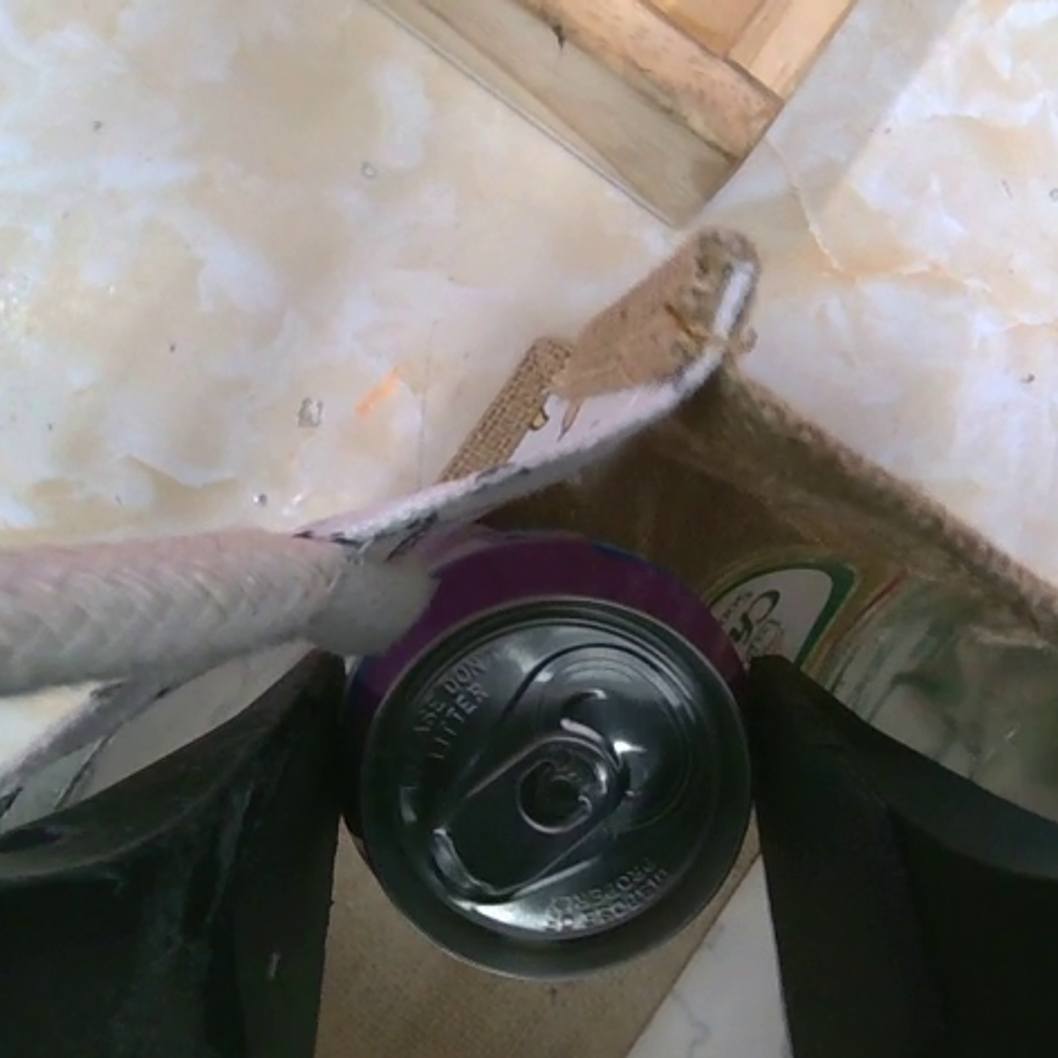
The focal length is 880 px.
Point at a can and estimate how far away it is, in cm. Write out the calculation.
Position in the image: (550, 801)
Edges: (546, 534), (546, 978)
Size in pixels = 978 - 534 = 444 px
True size ≈ 6.1 cm
Distance from the camera = focal length × true size / size in pixels = 880 × 6.1 / 444 = 12.1 cm
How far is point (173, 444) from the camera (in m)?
0.218
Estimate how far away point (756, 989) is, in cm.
25.4
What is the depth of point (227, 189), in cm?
21.4
